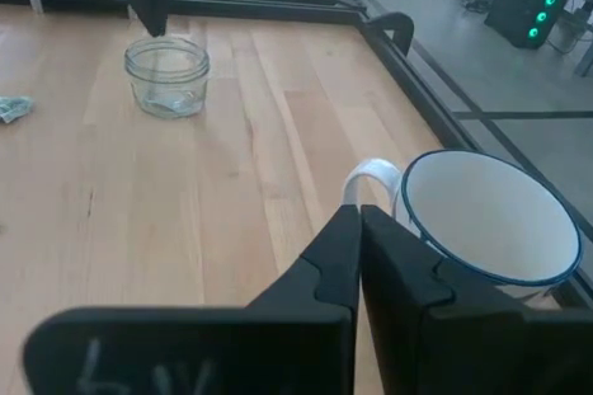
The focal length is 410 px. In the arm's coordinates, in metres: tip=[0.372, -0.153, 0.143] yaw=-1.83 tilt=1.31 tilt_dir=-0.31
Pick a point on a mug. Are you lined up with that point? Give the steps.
Mug: pixel (476, 208)
Spot straight below the gripper: below the image
Gap right in the image: about 0.080 m
Gap up in the image: about 0.081 m
Image right, in the arm's axes = (cos(yaw), sin(yaw)) = (cos(-1.83), sin(-1.83)) = (-0.256, -0.967)
Image up, in the arm's axes = (-sin(yaw), cos(yaw)) = (0.967, -0.256)
Move = gap right * image right + gap up * image up = 0.080 * (-0.256, -0.967) + 0.081 * (0.967, -0.256) = (0.058, -0.098) m
Goal = tip + move = (0.372, -0.153) + (0.058, -0.098) = (0.430, -0.251) m
Length of the move = sqrt(0.058^2 + (-0.098)^2) = 0.114 m
Lined up (within 0.02 m)? 0.114 >= 0.02, so no
